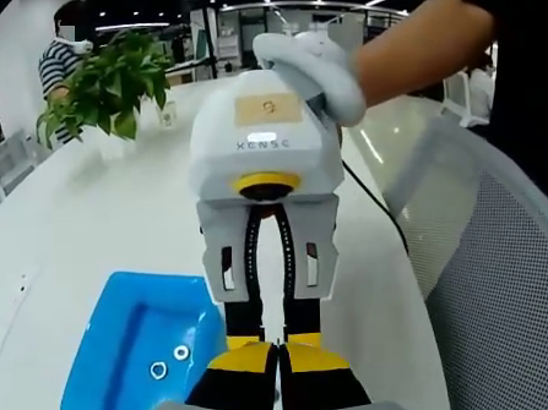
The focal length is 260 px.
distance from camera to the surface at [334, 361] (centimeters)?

About 8.1 cm.

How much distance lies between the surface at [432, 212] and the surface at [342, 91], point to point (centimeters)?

Straight line: 31.0 cm.

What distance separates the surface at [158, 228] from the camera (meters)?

The depth is 0.369 m.

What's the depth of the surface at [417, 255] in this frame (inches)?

Estimated at 12.9 in.

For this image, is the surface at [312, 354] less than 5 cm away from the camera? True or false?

false

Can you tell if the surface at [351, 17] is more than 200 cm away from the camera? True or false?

true

